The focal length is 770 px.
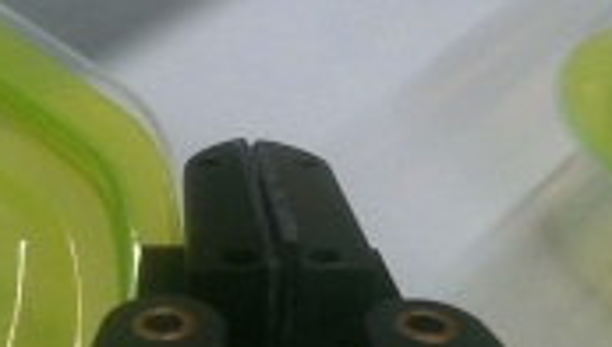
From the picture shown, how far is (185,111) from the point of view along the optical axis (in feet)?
0.608

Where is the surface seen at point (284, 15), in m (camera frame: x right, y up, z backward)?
(-0.006, 0.041, -0.204)

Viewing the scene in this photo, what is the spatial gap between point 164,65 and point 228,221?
0.104 metres

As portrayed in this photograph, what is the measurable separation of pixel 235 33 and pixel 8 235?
0.253 ft

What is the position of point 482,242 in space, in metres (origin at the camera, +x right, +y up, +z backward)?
(0.039, -0.016, -0.180)

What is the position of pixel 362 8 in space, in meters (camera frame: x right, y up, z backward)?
(0.014, 0.043, -0.209)

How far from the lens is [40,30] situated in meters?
0.187

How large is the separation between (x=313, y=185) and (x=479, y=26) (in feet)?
0.389

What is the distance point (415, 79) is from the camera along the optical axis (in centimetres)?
20.0

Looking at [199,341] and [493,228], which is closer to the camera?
[199,341]

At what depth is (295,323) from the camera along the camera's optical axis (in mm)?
86

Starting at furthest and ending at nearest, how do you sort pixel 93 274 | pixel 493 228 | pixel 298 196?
pixel 493 228 → pixel 93 274 → pixel 298 196

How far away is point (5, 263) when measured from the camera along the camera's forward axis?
0.526ft

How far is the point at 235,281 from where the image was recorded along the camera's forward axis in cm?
8.6

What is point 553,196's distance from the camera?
0.190 metres

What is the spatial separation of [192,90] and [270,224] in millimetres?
98

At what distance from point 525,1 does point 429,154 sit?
0.190ft

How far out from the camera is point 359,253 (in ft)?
0.296

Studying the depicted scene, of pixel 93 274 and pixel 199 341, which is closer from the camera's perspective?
pixel 199 341

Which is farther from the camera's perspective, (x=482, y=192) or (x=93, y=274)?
(x=482, y=192)

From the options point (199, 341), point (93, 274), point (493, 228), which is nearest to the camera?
point (199, 341)

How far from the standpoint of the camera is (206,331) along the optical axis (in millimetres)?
76

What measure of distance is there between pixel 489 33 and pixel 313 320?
5.65 inches
